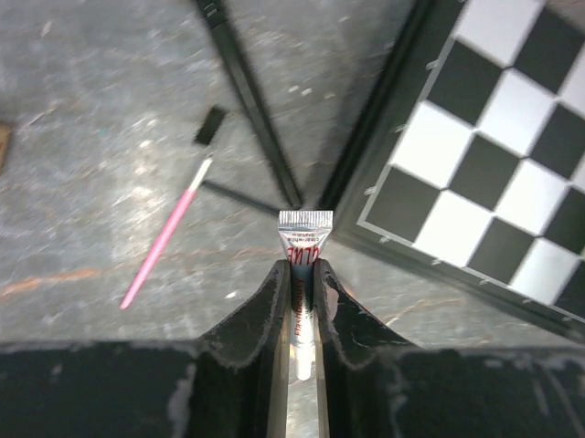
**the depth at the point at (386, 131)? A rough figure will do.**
Approx. 8 inches.

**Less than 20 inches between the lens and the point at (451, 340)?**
Yes.

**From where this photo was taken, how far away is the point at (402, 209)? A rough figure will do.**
Approx. 8 inches.

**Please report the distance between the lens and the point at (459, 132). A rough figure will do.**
Approx. 8 inches.

